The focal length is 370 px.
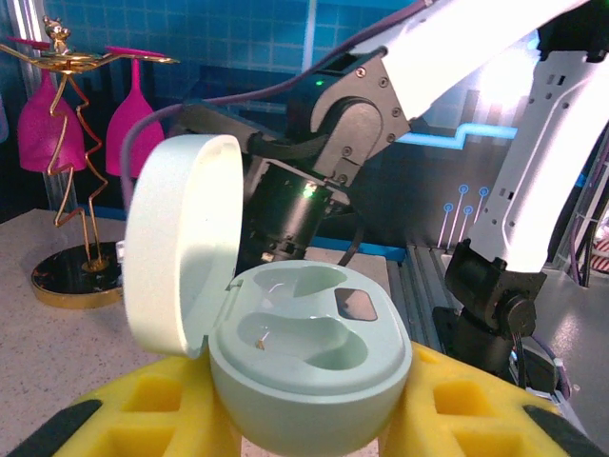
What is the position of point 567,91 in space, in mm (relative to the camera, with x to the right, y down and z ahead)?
(218, -113, 303)

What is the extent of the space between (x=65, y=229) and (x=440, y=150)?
69.2cm

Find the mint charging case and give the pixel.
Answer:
[309, 362]

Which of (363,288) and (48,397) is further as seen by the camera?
(48,397)

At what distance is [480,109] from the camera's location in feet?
2.039

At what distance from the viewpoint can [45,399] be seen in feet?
1.153

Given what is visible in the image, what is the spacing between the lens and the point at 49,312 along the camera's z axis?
0.464 meters

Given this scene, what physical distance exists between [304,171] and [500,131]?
0.521 meters

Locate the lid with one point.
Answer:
[181,238]

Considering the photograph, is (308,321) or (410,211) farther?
(410,211)

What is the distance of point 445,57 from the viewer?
0.248 metres

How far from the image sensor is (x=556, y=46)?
31.7cm

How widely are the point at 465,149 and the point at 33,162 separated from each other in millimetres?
675

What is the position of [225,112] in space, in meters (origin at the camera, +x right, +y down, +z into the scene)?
(-0.050, -0.073, 0.234)

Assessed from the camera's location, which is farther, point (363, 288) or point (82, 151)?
point (82, 151)

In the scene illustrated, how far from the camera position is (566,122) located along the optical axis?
0.306 metres

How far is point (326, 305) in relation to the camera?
0.260ft

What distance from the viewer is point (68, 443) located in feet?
0.170

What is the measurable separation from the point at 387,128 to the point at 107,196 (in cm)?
72.6
